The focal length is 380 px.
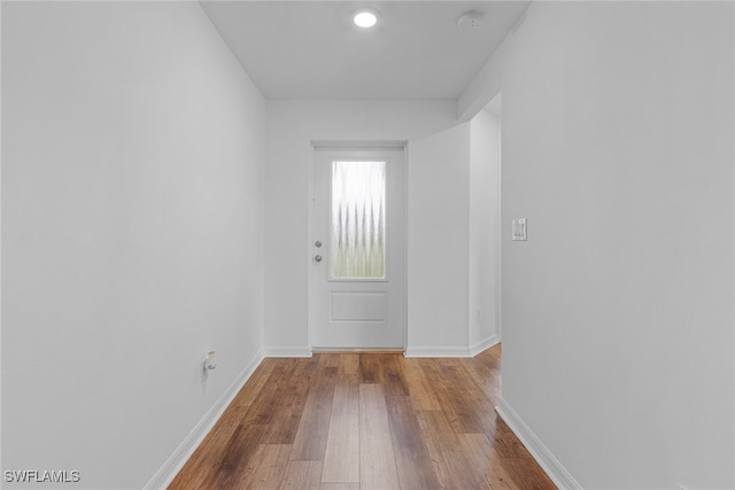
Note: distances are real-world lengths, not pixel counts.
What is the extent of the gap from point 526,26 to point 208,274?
231cm

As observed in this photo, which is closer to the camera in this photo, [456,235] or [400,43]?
[400,43]

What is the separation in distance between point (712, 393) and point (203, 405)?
226 centimetres

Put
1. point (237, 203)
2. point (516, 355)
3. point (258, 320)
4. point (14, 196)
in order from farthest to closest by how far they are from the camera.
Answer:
point (258, 320) → point (237, 203) → point (516, 355) → point (14, 196)

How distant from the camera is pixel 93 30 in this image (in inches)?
49.8

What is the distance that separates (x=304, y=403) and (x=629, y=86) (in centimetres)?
245

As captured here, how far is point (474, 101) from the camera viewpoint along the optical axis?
119 inches

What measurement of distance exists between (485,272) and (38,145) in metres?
3.55

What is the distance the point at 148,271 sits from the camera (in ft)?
5.23

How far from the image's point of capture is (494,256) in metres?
4.00

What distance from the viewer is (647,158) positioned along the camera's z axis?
122 centimetres

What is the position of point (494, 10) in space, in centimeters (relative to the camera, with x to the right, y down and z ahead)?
(72, -134, 215)

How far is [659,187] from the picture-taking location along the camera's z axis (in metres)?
1.17

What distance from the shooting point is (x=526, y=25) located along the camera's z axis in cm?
212

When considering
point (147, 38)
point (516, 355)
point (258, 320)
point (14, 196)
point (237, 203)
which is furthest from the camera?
point (258, 320)

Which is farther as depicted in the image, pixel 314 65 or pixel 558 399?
pixel 314 65

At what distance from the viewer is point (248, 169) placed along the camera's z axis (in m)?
3.05

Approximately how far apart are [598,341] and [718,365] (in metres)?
0.48

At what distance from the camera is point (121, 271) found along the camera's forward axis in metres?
1.41

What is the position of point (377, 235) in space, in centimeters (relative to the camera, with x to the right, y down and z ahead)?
(10, -9, 379)

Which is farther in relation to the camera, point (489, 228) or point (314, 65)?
point (489, 228)

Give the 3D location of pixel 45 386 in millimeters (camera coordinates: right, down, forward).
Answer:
(-928, 407, 1084)

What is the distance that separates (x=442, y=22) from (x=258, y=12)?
1.08 metres
